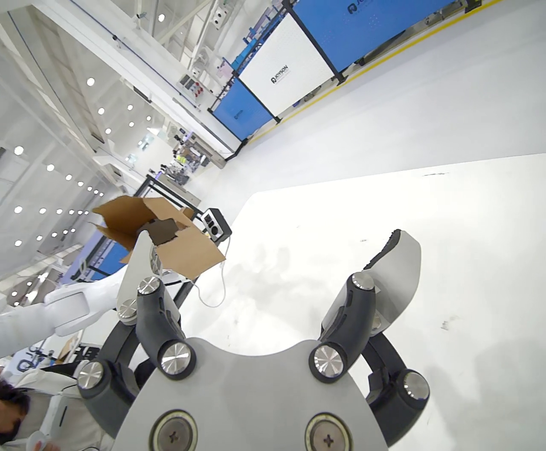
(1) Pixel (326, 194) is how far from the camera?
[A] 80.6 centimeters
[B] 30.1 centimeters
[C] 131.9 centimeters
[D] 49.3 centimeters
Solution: D
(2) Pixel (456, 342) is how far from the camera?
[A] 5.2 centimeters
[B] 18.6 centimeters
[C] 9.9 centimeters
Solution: B
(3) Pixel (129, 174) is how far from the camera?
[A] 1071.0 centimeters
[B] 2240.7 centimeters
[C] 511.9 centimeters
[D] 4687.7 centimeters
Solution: C
